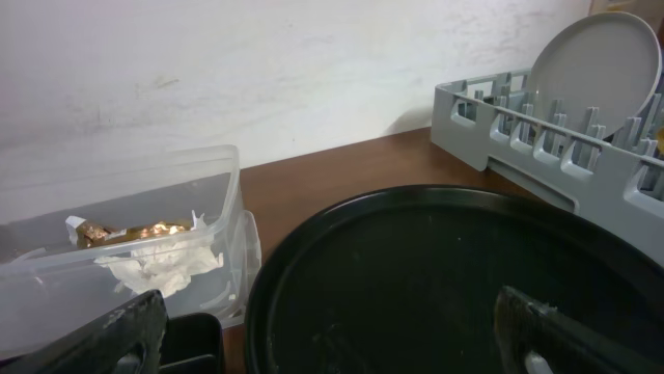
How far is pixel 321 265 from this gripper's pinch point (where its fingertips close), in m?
0.28

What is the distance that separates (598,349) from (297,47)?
0.58 meters

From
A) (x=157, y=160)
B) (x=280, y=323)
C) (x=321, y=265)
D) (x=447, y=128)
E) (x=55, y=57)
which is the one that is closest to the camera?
(x=280, y=323)

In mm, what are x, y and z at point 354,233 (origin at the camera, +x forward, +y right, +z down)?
(415, 26, 55)

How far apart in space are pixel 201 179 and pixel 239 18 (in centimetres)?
26.9

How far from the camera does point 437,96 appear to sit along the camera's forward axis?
61.1cm

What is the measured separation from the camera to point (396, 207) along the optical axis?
17.80 inches

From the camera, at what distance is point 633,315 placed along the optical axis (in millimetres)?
280

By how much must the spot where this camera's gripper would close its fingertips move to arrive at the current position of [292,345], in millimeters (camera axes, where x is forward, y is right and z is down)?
(192, -34, 101)

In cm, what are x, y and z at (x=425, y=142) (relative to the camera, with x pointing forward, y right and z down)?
(65.1, 17.9, -8.7)

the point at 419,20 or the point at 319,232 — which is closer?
the point at 319,232

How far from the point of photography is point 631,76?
446mm

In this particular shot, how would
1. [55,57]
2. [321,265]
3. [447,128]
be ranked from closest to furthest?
[321,265]
[55,57]
[447,128]

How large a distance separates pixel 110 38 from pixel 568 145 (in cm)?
61.4

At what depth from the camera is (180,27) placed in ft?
1.63

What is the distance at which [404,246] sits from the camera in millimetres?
386

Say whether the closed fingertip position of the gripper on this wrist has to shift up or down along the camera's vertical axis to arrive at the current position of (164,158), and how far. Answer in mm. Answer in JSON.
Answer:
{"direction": "up", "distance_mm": 70}

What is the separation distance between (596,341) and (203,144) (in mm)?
595

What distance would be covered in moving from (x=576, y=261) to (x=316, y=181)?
0.36 m

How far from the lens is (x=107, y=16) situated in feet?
1.52

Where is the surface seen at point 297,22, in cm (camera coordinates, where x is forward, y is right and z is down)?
(55.0, -5.9, -27.1)

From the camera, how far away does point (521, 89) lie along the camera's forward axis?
2.139ft

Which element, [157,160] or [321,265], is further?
[157,160]

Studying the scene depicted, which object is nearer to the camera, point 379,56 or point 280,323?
point 280,323

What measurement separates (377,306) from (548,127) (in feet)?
0.98

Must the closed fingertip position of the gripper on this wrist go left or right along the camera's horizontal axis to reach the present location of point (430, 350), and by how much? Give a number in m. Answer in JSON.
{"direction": "right", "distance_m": 0.080}

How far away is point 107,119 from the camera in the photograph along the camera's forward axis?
1.690ft
